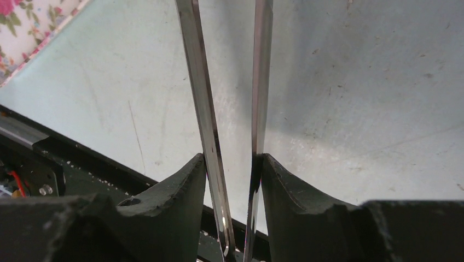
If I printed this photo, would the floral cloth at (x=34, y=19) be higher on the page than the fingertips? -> Yes.
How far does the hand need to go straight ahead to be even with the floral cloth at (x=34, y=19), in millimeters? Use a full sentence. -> The remaining forward travel before the fingers are even with the floral cloth at (x=34, y=19) is 111 millimeters.
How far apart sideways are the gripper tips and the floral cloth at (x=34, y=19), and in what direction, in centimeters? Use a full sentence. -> The lateral offset of the floral cloth at (x=34, y=19) from the gripper fingertips is 16.2 centimeters left.
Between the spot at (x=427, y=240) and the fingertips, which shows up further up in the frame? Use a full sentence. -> In the frame, the fingertips appear further up.
